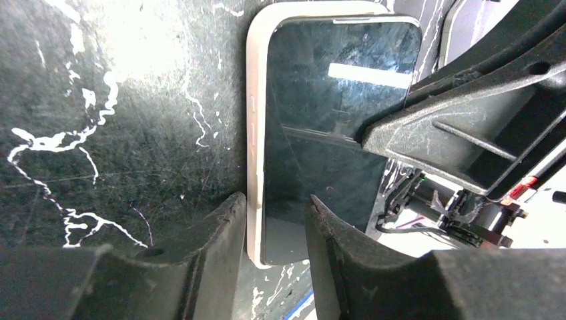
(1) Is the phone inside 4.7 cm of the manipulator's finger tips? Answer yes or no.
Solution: No
